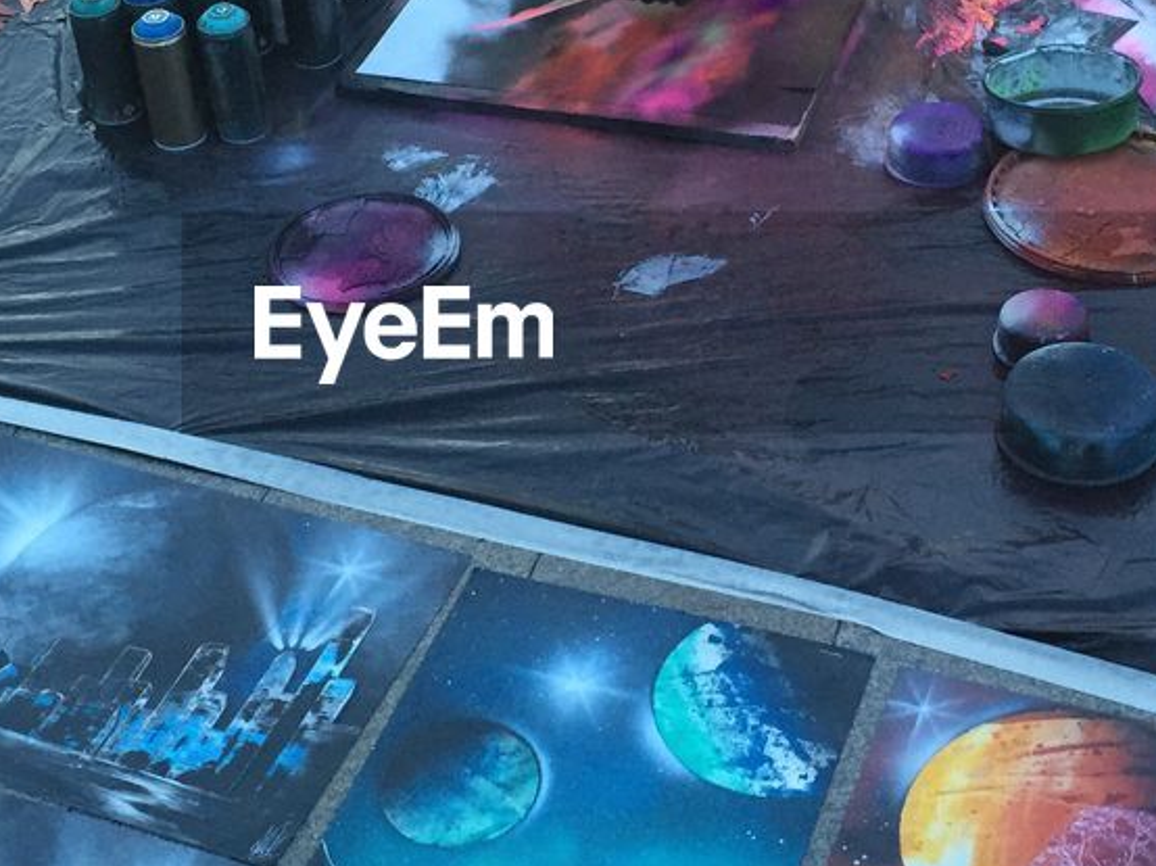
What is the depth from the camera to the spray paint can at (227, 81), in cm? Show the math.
Opposite edges: (218, 2), (247, 143)
Real span parallel to the image plane ≈ 23.5 cm
Span in the image = √((247 − 218)² + (143 − 2)²) = 144 px
Focal length ≈ 1910 px
Distance from the camera = focal length × real span / span in the image = 1910 × 23.5 / 144 = 311.7 cm
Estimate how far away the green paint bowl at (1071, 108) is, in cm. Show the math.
Opposite edges: (983, 101), (1141, 101)
Real span parallel to the image plane ≈ 24.5 cm
Span in the image = 1141 − 983 = 158 px
Distance from the camera = focal length × real span / span in the image = 1910 × 24.5 / 158 = 296.2 cm
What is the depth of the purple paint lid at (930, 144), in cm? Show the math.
Opposite edges: (885, 145), (989, 145)
Real span parallel to the image plane ≈ 16.0 cm
Span in the image = 989 − 885 = 104 px
Distance from the camera = focal length × real span / span in the image = 1910 × 16.0 / 104 = 293.8 cm
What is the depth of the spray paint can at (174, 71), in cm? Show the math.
Opposite edges: (153, 8), (182, 152)
Real span parallel to the image plane ≈ 23.8 cm
Span in the image = √((182 − 153)² + (152 − 8)²) = 147 px
Distance from the camera = focal length × real span / span in the image = 1910 × 23.8 / 147 = 309.2 cm
